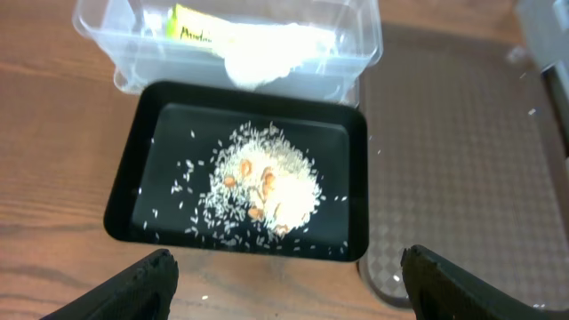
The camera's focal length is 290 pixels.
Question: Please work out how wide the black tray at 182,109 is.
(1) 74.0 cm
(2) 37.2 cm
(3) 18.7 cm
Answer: 3

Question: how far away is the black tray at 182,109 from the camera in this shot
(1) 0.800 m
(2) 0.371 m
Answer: 2

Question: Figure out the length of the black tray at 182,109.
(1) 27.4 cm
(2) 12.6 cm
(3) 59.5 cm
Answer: 1

